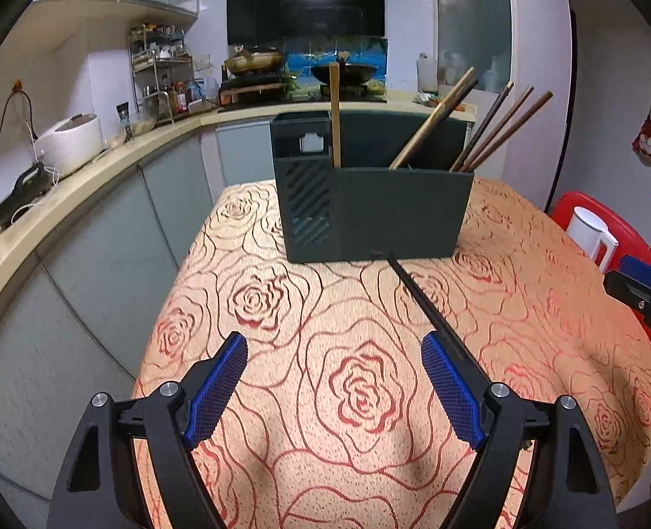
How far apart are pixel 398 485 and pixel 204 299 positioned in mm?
254

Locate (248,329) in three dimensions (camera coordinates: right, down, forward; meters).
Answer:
(-0.073, 0.061, 0.239)

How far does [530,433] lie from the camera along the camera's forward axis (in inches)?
2.03

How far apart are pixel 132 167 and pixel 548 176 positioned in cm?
148.2

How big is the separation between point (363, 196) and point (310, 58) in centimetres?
145.2

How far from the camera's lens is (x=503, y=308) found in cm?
24.0

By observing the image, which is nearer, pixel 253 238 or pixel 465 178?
pixel 465 178

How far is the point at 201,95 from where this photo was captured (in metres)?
1.177

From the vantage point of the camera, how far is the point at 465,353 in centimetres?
19.9

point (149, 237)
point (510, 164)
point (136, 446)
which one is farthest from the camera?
point (510, 164)

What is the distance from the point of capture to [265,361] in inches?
8.33

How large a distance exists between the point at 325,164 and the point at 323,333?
6.07 inches

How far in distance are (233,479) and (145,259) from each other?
0.730m

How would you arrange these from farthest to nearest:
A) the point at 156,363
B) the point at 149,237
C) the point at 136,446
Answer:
1. the point at 149,237
2. the point at 156,363
3. the point at 136,446

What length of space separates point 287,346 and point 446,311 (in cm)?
15.8

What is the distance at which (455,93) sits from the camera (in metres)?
0.214

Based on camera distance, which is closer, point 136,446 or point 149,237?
point 136,446

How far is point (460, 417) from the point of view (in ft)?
0.224

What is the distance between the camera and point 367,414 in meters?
0.172

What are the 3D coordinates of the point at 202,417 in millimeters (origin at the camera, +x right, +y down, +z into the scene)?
(-39, 48, 68)

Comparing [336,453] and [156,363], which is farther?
[156,363]

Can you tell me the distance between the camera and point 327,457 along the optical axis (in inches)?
5.82

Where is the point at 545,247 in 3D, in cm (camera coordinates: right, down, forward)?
(35.7, -2.9, 32.4)
